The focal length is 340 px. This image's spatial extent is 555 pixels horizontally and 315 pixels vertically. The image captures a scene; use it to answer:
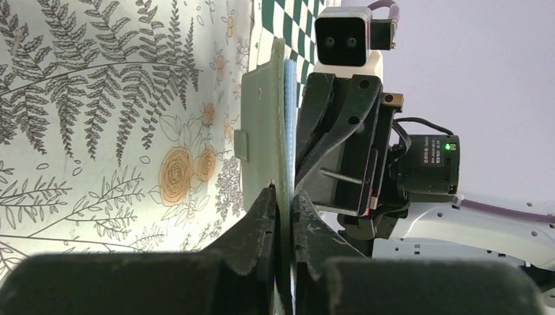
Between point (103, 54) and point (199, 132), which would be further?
point (199, 132)

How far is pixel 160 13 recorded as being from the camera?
0.197 m

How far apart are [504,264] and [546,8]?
898 millimetres

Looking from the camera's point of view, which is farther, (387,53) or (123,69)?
(387,53)

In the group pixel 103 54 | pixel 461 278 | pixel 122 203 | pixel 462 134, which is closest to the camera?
pixel 461 278

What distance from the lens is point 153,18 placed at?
0.191 metres

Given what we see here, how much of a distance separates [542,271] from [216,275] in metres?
0.465

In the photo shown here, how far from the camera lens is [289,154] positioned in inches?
5.08

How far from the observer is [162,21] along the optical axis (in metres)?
0.198

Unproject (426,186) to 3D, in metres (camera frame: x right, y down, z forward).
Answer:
(0.135, 0.026, 0.303)

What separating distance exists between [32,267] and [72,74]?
0.138 m

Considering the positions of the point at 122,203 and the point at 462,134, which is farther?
the point at 462,134

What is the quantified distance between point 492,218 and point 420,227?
74 millimetres

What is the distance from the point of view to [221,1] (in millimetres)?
260

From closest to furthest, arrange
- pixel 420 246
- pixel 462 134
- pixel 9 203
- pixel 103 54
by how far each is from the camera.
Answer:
pixel 9 203 < pixel 103 54 < pixel 420 246 < pixel 462 134

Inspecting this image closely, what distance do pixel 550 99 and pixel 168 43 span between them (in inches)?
32.07

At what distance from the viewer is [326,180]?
0.698 feet

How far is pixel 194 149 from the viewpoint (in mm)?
251

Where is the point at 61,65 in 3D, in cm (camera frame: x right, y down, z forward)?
(-8.9, -3.8, 14.2)

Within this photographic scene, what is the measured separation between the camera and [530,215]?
1.133ft

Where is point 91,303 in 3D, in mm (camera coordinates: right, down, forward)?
(-17, 13, 31)

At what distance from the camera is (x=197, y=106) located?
0.808 ft

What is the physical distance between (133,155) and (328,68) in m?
0.171
